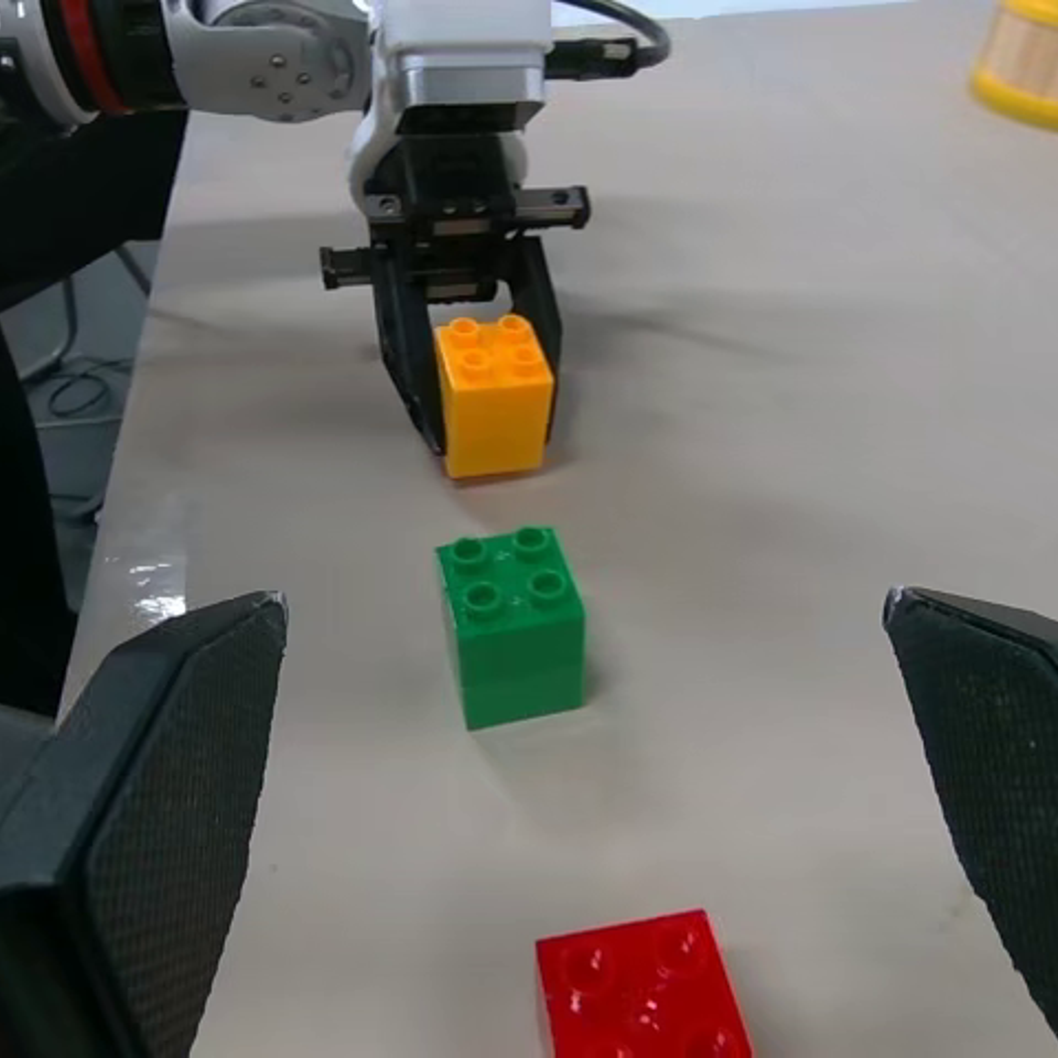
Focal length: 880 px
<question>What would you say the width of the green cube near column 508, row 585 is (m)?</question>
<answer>0.030</answer>
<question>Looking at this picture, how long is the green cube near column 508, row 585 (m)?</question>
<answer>0.045</answer>
